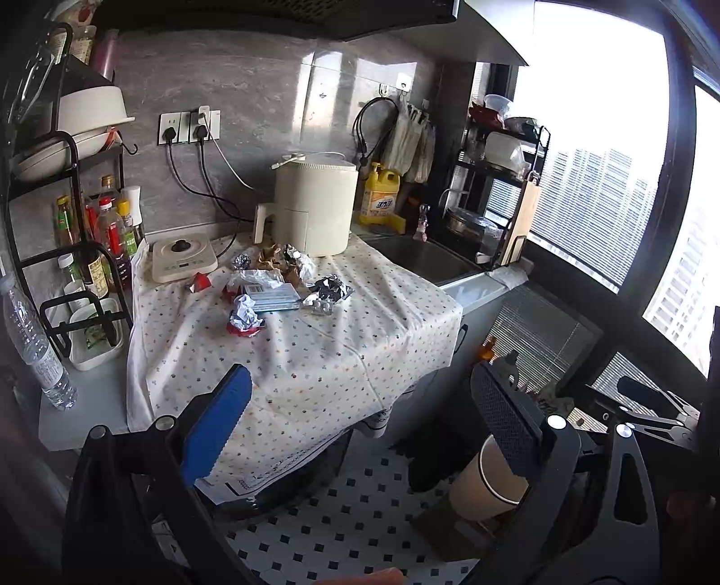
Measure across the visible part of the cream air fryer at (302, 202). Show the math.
Actual size: about 20.9 cm
Endpoints: (275, 198), (352, 210)
Apparent size = sqrt((352 - 275)^2 + (210 - 198)^2) = 78 px
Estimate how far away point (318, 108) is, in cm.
74.8
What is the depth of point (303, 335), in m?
0.492
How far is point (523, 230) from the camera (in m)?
0.840
